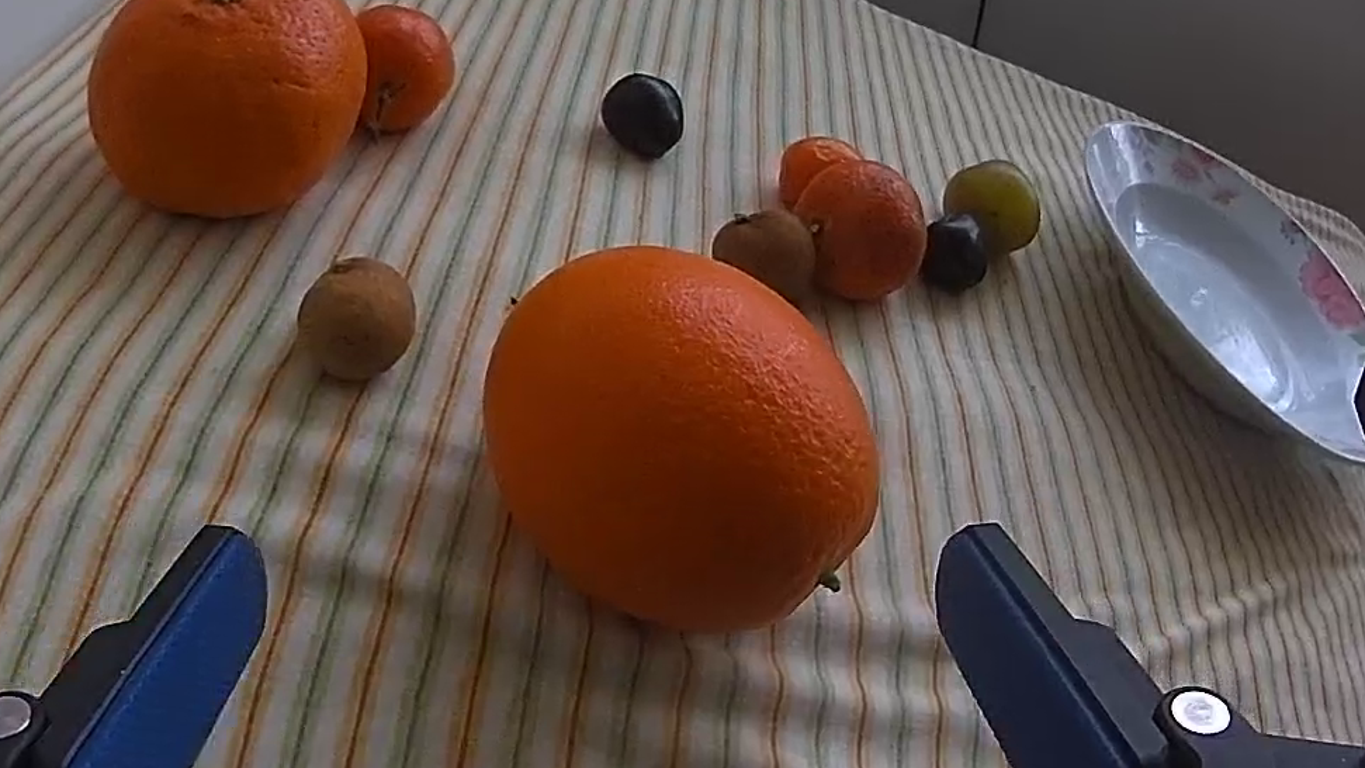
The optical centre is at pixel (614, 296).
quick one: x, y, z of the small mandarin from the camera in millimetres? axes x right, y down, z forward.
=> [-55, -62, 233]
